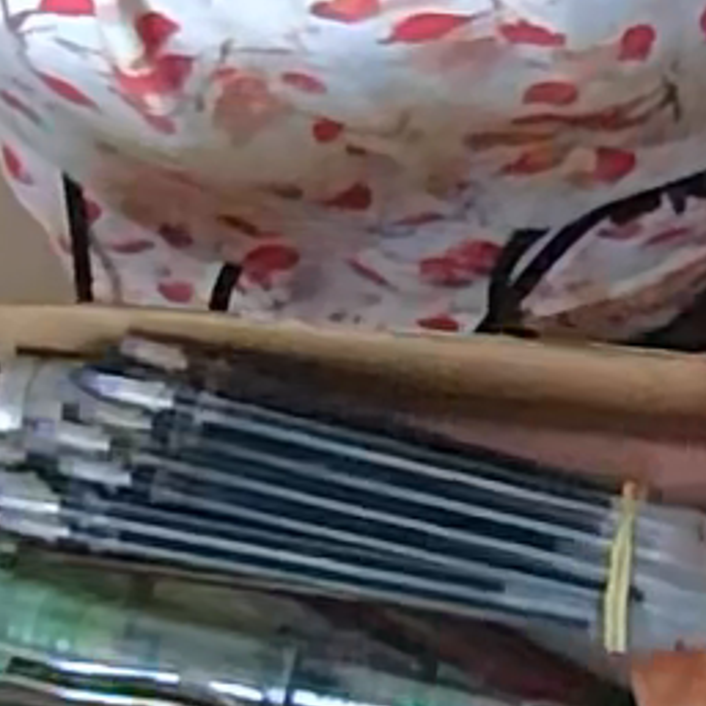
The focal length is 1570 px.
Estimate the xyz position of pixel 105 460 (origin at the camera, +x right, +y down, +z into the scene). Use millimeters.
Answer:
(-39, 17, 252)

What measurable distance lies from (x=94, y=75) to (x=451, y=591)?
110 mm

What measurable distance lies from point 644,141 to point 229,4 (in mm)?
112

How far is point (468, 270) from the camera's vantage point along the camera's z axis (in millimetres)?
427

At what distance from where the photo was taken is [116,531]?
25.0cm

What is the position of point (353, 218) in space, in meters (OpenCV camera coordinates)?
(0.000, -0.030, 0.344)

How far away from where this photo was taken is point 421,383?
26.2 centimetres

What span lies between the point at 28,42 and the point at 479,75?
8.3 cm

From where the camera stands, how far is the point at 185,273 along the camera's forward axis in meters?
0.463

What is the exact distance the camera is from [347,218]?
1.127 ft

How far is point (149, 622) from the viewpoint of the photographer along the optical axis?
9.71 inches

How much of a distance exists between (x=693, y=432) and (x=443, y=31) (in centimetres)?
8.5

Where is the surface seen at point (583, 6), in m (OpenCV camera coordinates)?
(0.041, -0.062, 0.276)

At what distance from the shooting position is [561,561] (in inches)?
9.55

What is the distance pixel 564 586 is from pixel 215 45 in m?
0.111

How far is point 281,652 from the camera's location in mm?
243

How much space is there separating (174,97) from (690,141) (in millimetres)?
122

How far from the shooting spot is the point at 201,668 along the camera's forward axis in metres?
0.243
